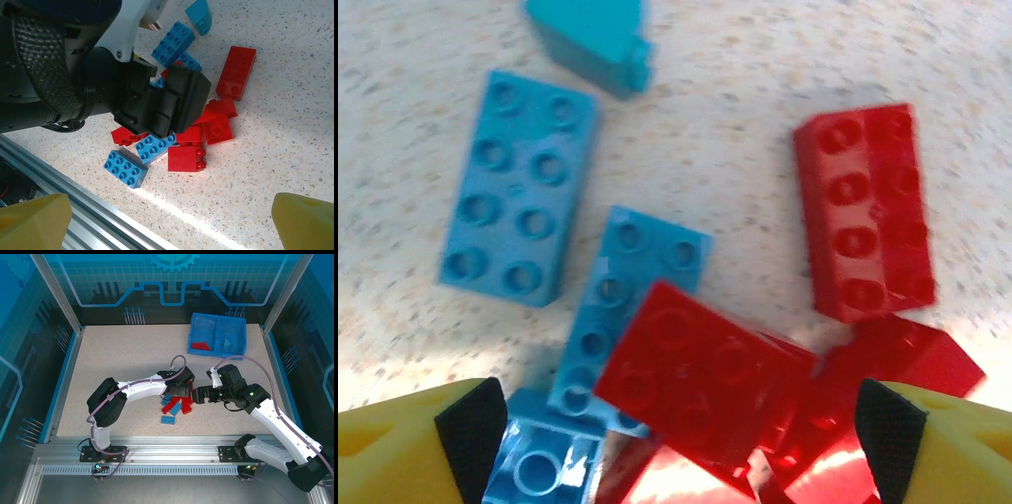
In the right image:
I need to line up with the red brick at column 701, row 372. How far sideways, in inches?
0.2 in right
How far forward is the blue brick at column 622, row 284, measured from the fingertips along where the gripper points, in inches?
1.2 in
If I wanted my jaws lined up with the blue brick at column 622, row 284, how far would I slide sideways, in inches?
0.7 in left
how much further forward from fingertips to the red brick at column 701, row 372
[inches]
0.3 in
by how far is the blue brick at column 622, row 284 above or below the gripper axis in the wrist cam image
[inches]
0.5 in up
